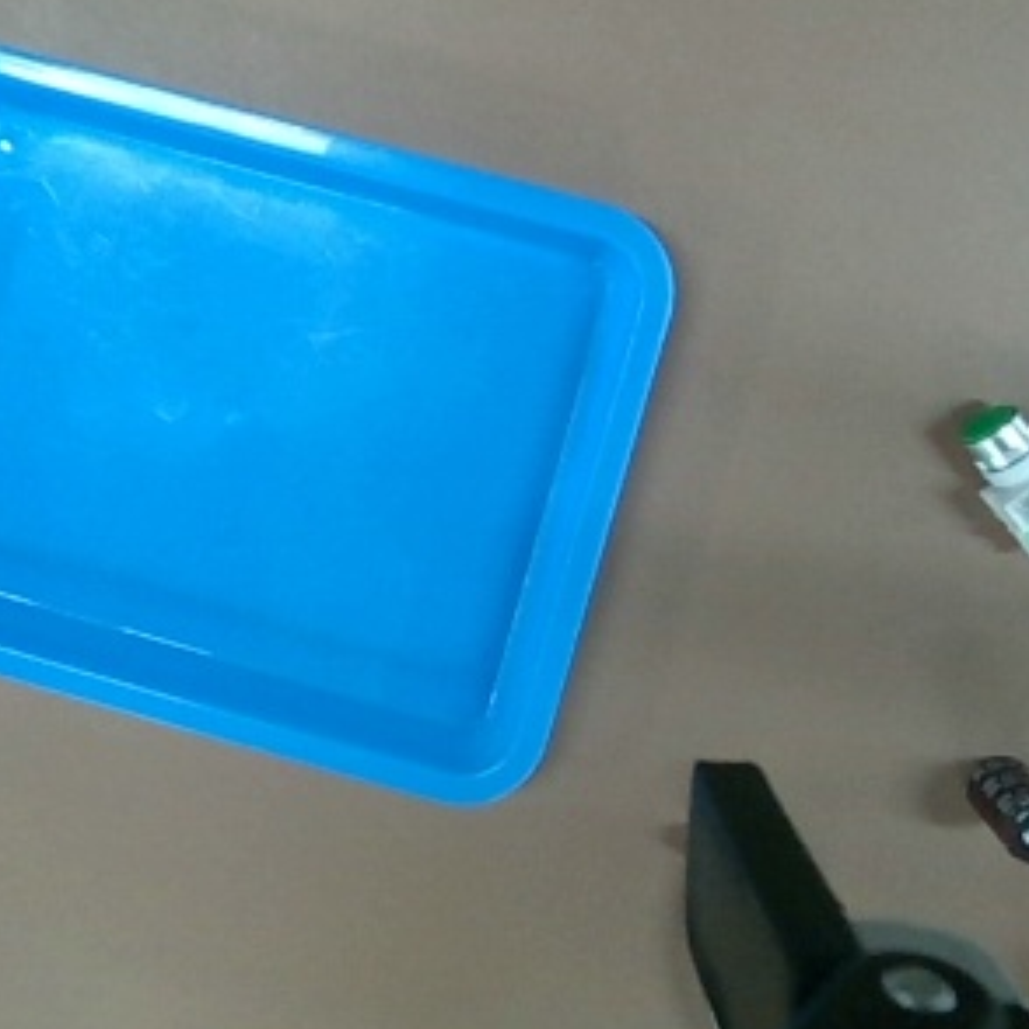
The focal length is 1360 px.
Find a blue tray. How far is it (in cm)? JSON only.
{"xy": [236, 414], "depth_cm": 60.2}
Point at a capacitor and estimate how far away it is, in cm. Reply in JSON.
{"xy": [1020, 810], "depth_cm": 55.5}
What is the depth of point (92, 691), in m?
0.59
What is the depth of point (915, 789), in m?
0.60
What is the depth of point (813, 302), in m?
0.58
